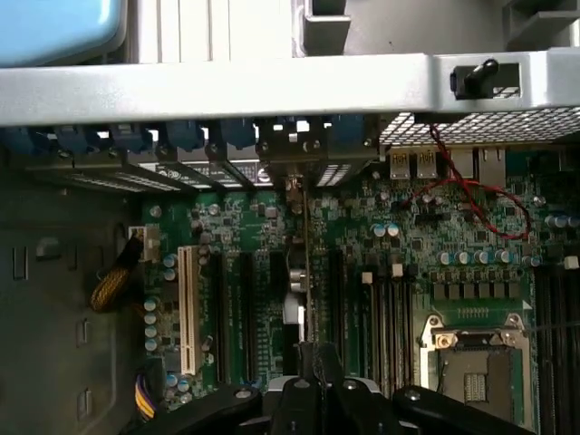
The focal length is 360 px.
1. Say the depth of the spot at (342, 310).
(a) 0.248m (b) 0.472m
a
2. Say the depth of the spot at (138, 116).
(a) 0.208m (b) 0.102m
b
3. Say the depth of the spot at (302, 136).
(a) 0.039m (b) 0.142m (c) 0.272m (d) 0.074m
b
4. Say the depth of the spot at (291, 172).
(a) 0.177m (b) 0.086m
a
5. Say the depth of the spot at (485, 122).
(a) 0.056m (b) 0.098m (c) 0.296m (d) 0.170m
d
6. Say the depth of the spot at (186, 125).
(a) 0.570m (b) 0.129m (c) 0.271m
b
